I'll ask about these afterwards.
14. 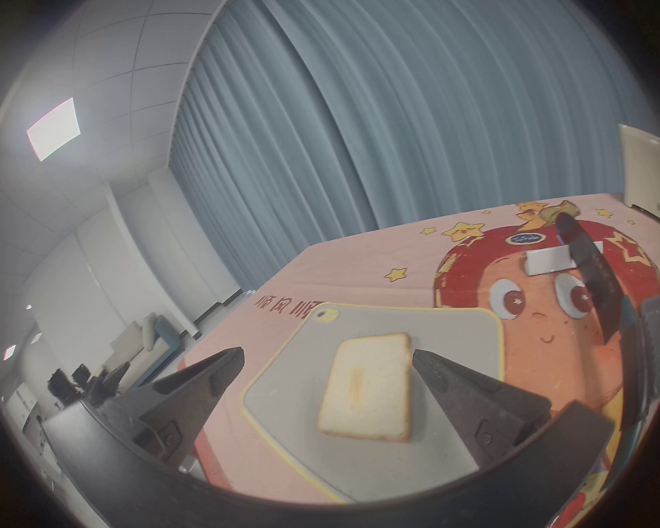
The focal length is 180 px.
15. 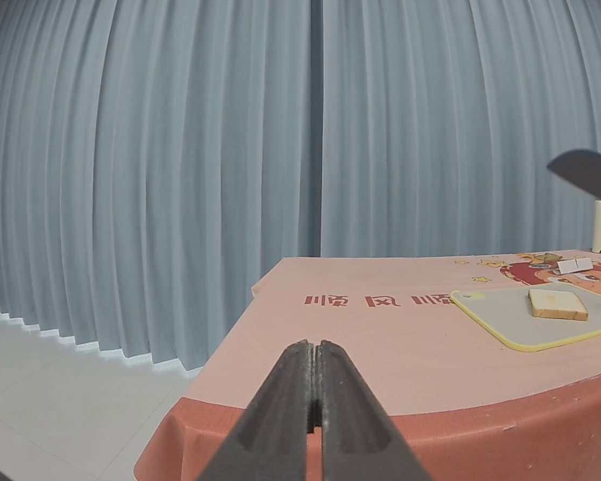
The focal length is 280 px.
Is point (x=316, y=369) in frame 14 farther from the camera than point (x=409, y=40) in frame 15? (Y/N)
N
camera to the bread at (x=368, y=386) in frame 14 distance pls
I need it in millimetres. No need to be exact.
132 mm
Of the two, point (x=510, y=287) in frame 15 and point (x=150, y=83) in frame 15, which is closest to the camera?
point (x=510, y=287) in frame 15
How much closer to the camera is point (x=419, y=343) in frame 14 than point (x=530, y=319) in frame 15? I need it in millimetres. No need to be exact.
146 mm
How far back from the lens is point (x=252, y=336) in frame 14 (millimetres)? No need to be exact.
311 mm
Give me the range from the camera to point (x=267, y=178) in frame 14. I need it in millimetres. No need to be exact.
1256 mm
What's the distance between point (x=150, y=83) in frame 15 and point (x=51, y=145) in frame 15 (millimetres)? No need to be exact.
770 mm
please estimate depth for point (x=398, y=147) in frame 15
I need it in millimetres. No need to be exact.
1129 mm
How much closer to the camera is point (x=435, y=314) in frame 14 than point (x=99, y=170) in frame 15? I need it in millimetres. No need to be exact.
1063 mm
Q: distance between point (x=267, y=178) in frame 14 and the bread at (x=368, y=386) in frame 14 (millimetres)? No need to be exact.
1457 mm
